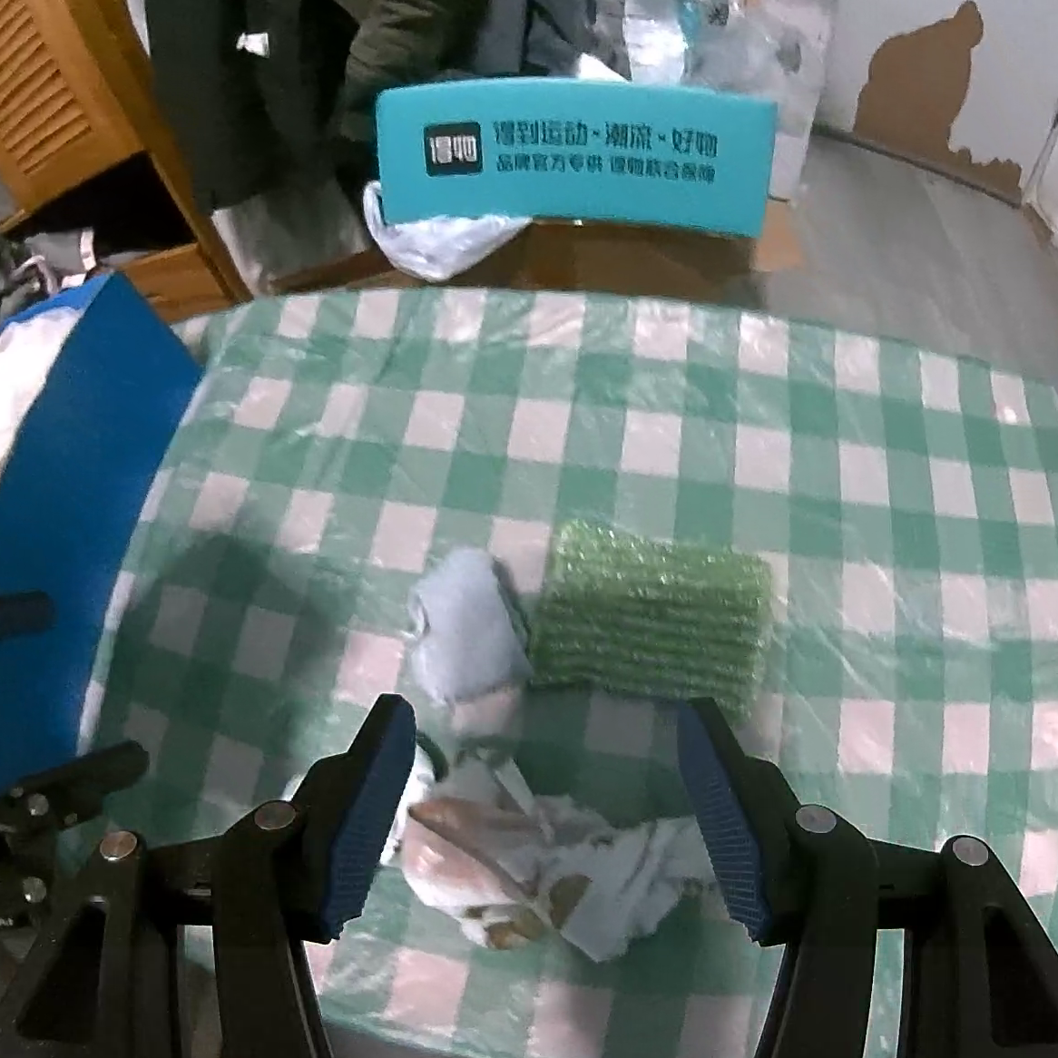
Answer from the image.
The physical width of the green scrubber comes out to 2.7 inches.
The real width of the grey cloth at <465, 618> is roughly 1.6 inches.
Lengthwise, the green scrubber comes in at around 4.1 inches.
